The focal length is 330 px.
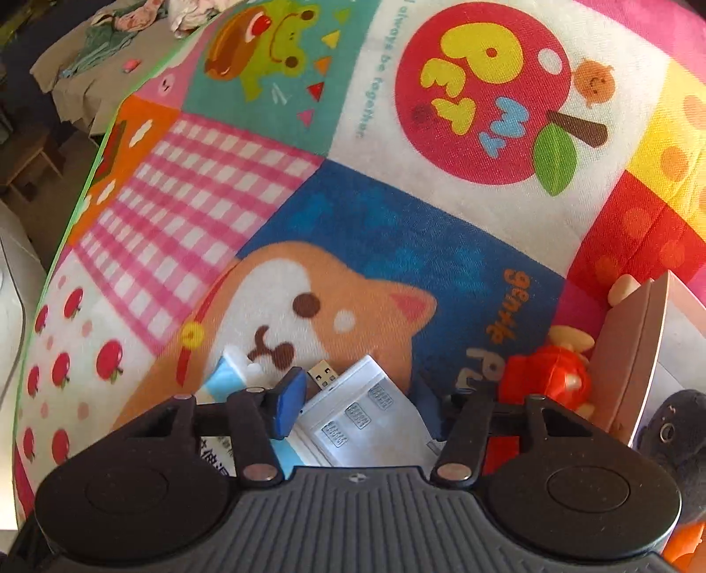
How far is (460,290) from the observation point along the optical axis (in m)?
0.193

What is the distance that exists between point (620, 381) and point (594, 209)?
0.120 m

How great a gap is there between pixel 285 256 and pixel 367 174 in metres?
0.088

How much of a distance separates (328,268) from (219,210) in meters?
0.103

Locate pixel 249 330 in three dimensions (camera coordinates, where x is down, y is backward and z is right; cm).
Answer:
(1.9, -18.8, -6.4)

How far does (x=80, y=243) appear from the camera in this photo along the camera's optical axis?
0.776 feet

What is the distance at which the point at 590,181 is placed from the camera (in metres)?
0.164

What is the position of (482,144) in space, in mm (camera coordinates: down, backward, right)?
(-102, -190, 82)

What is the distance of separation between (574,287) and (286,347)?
0.193 meters

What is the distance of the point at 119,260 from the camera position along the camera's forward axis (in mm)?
218

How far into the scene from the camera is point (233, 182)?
0.240 metres

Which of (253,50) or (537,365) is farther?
(253,50)

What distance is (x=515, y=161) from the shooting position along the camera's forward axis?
185 millimetres

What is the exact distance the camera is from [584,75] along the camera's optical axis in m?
0.129

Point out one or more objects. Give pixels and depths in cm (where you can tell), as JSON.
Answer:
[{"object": "USB plug", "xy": [323, 373], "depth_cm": 17.6}, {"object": "white flat packet", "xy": [366, 419], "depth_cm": 15.5}, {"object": "dark plush toy", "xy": [675, 428]}]

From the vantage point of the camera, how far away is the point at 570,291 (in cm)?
19.0

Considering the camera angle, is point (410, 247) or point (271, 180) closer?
point (410, 247)

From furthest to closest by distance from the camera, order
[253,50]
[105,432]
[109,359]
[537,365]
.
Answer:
[253,50] → [109,359] → [105,432] → [537,365]
